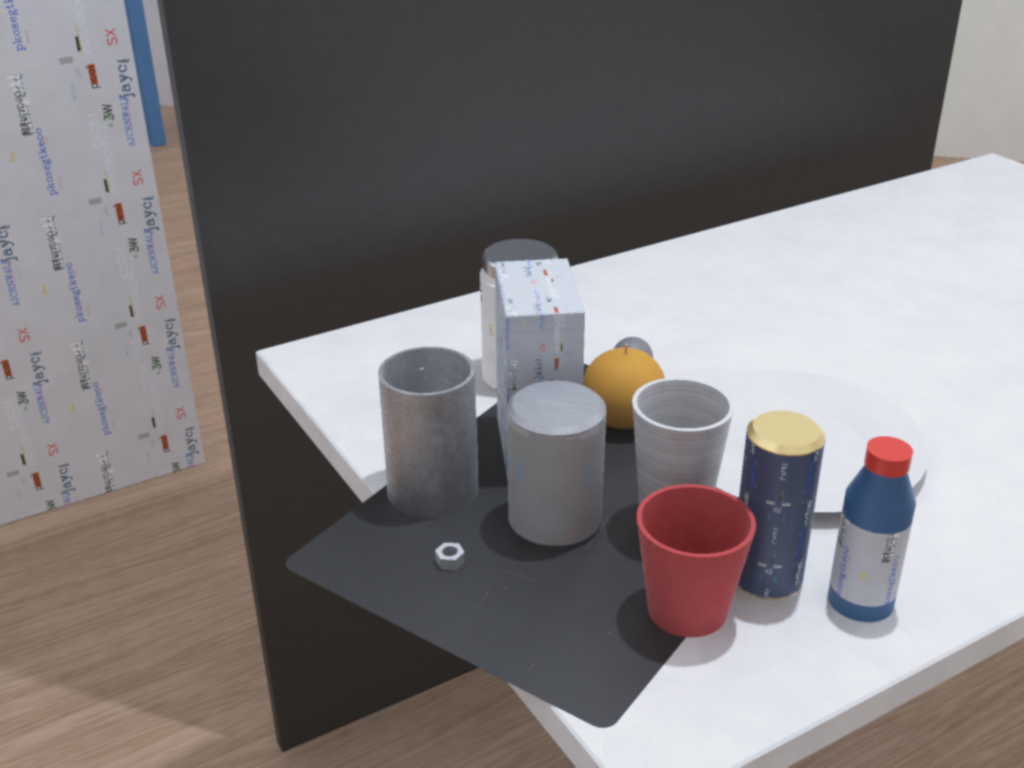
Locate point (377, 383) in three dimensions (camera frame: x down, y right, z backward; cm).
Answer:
(0.0, -12.9, -110.4)

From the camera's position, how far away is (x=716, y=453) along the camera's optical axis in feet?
2.787

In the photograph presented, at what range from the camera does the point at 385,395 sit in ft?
2.896

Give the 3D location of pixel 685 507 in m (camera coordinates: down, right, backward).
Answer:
(0.088, 0.124, -0.824)

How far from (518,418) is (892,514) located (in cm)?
26.8

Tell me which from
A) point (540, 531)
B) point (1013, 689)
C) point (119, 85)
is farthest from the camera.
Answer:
point (119, 85)

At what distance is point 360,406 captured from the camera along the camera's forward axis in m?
1.069

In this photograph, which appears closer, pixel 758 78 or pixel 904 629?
pixel 904 629

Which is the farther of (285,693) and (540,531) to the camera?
(285,693)

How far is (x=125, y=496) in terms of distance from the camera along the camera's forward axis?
2096mm

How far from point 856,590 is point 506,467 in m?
0.305

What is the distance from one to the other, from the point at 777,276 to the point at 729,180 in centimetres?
28.9

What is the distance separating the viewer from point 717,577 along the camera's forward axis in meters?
0.767

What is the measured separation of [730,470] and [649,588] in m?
0.194

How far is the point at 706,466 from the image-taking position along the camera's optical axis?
85.1 centimetres

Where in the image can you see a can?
(780, 500)

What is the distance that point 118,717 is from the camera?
164.3 cm

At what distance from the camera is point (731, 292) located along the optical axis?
1.264 m
